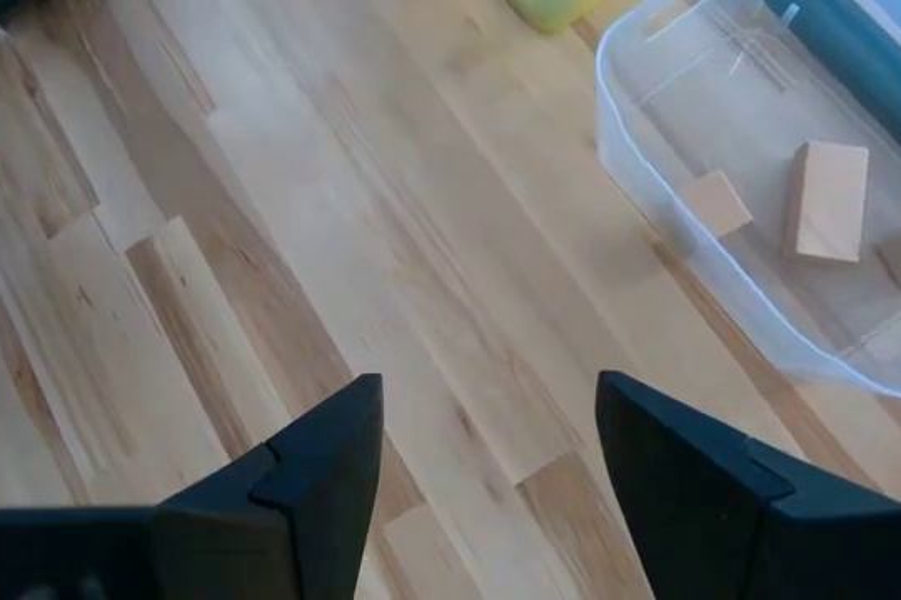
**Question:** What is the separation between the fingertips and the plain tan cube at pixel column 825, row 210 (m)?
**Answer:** Approximately 0.256 meters.

